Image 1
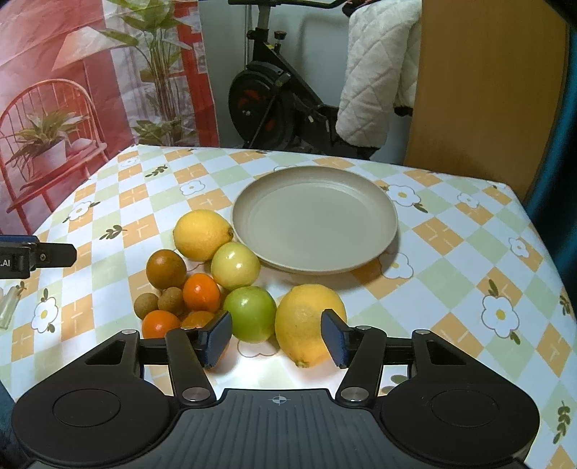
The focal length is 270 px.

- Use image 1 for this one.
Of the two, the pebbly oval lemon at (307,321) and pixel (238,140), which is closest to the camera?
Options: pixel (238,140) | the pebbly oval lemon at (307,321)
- the pebbly oval lemon at (307,321)
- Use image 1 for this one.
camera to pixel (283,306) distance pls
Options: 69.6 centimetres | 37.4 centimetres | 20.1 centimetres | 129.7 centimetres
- 20.1 centimetres
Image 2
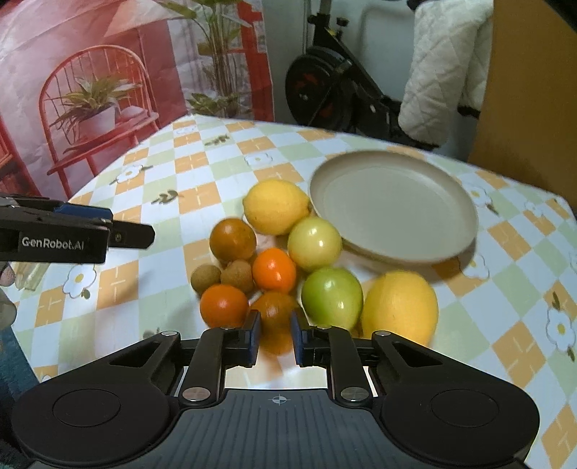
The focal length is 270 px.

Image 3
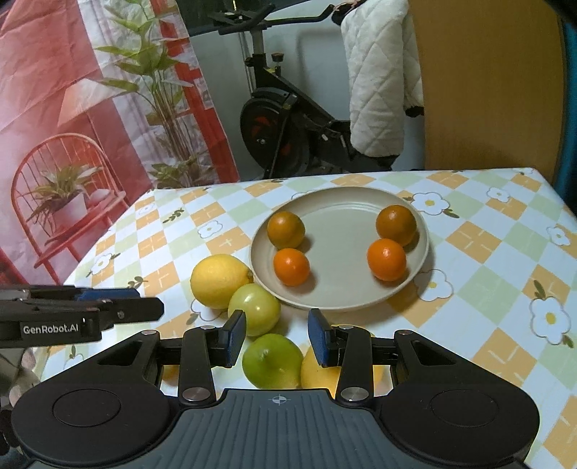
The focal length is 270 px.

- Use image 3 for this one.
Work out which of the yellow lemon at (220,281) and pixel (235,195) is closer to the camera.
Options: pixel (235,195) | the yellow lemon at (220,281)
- the yellow lemon at (220,281)
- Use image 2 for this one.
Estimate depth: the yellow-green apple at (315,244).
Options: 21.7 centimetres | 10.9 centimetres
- 21.7 centimetres
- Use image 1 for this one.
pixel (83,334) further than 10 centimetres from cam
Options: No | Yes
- Yes
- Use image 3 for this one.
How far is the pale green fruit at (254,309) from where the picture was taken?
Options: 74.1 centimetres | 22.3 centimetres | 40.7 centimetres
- 22.3 centimetres
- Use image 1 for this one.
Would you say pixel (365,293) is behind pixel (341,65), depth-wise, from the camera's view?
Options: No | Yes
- No
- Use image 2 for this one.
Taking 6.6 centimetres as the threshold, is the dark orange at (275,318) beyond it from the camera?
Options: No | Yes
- Yes
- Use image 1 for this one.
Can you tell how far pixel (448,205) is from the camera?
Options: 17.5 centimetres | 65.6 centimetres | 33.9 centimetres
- 33.9 centimetres
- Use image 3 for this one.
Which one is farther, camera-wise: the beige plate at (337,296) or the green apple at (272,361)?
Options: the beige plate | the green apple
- the beige plate
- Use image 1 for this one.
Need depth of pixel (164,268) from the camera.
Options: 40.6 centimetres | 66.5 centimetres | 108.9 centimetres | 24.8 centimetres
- 24.8 centimetres
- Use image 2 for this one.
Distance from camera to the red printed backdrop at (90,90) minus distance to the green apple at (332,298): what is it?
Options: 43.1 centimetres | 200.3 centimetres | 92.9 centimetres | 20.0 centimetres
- 43.1 centimetres
